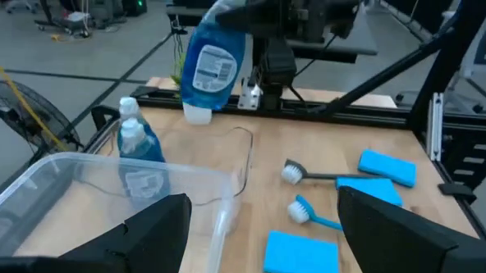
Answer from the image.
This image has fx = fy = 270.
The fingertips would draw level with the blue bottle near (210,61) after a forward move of 25 cm.
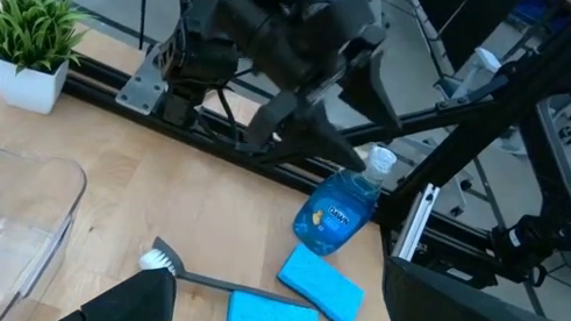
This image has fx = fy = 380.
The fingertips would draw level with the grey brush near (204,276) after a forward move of 25 cm.
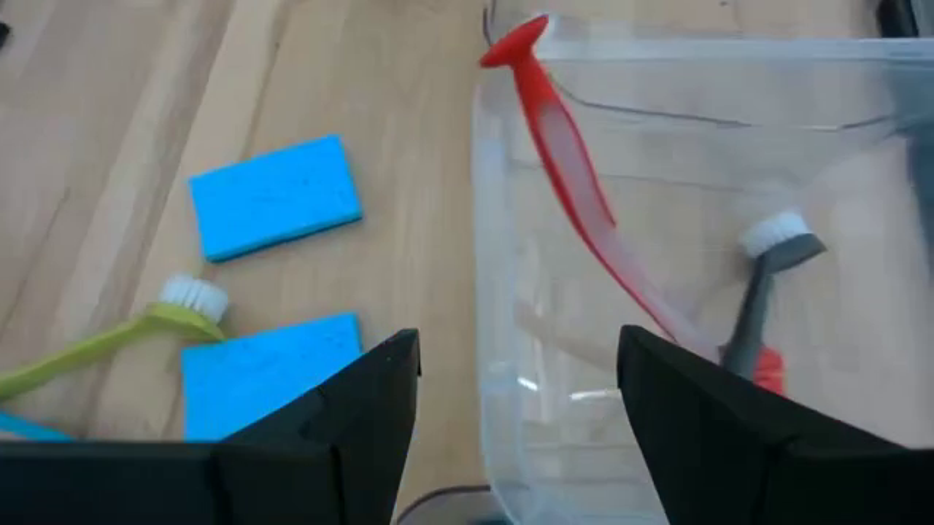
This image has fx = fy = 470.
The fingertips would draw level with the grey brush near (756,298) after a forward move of 17 cm.
